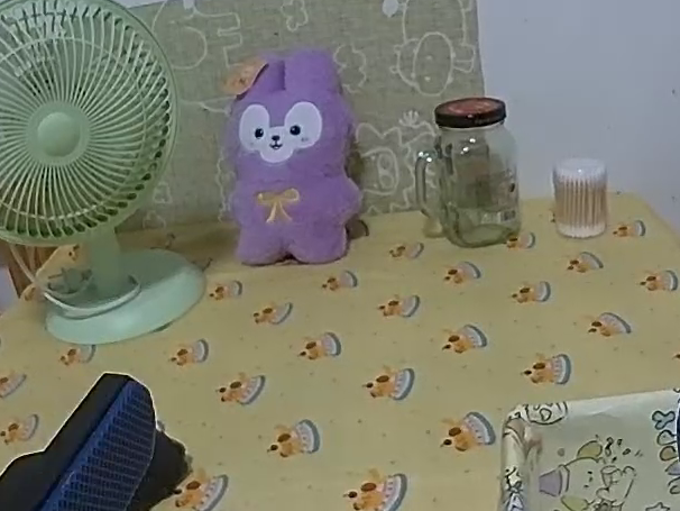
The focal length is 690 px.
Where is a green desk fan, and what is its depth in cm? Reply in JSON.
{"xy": [55, 100], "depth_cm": 48.0}
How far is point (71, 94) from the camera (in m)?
0.488
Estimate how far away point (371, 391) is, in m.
0.495
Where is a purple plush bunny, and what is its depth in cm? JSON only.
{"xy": [297, 197], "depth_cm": 68.5}
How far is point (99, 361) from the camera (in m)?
0.557
